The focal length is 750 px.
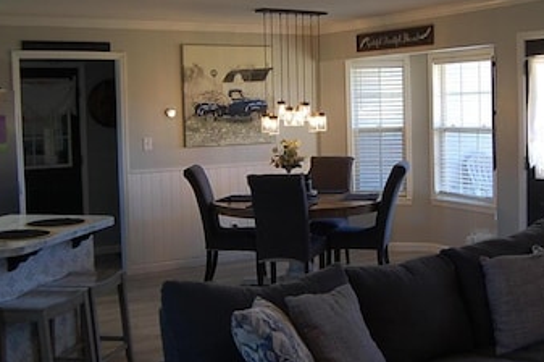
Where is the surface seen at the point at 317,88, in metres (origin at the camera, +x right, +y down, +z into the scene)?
(0.50, -1.02, 8.17)

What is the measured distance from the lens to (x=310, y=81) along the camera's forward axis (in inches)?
321

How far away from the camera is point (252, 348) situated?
8.59 ft

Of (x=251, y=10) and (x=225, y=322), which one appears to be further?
(x=251, y=10)

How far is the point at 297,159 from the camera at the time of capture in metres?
6.34

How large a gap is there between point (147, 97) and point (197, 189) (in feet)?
4.92

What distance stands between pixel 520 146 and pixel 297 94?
2.76 m

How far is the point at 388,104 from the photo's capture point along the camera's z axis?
25.3 ft

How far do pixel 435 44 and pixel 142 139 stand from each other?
9.61 ft

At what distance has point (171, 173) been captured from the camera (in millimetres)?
7501

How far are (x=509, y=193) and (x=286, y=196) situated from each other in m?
2.00

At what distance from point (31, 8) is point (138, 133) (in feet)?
5.00

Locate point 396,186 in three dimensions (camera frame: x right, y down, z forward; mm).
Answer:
(1004, 45, 6024)

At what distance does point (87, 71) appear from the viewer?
8204mm

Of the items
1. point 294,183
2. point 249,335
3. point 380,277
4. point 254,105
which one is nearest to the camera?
point 249,335

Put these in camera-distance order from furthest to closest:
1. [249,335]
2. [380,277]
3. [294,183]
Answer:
[294,183]
[380,277]
[249,335]

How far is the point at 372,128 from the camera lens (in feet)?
25.6

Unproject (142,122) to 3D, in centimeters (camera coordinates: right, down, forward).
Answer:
(-124, -57, 735)

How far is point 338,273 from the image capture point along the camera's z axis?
317 centimetres

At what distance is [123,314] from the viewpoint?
15.4 ft

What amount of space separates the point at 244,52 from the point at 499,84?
2.73m

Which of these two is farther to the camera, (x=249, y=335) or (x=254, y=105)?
(x=254, y=105)

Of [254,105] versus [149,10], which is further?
[254,105]
